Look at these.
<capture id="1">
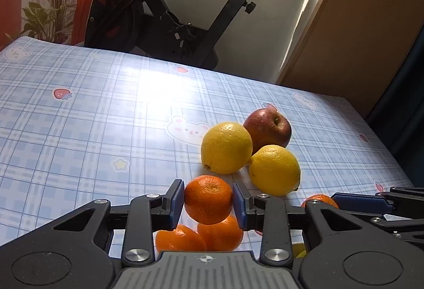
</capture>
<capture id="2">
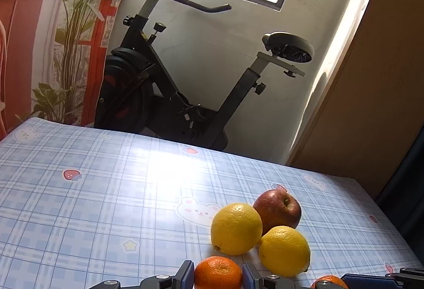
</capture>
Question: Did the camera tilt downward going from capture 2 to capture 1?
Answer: yes

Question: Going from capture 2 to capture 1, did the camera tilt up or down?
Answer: down

